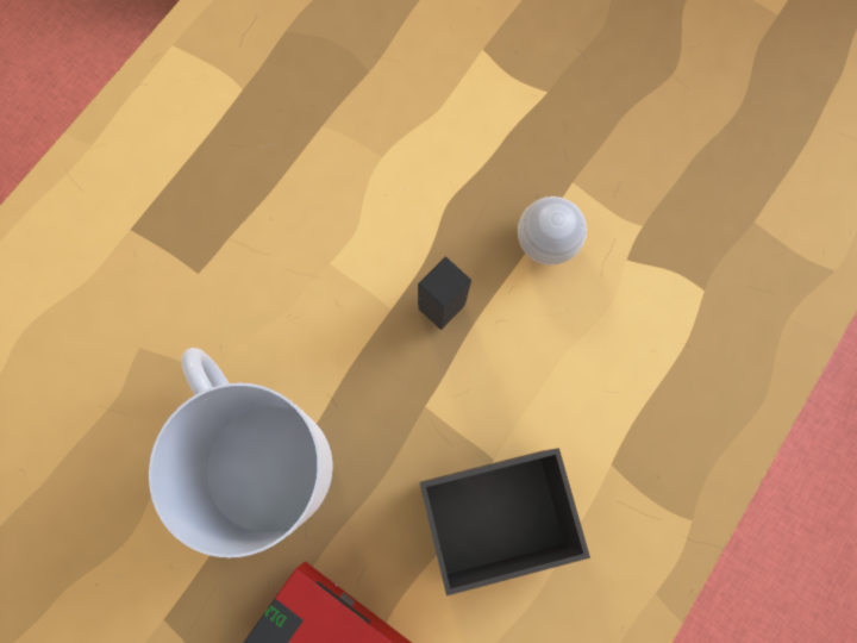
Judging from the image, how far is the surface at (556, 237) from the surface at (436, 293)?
8.6 cm
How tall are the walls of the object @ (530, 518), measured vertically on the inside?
5.0 cm
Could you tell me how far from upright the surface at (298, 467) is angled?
90 degrees
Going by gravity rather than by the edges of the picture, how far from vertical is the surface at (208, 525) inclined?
3 degrees
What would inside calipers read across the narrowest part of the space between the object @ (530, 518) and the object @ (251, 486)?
5.1 cm
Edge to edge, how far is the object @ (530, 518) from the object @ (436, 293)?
8.8 cm
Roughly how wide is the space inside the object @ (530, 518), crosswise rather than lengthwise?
5.3 cm
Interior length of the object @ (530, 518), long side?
7.2 cm
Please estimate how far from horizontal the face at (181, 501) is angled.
87 degrees
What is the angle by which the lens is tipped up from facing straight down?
12 degrees
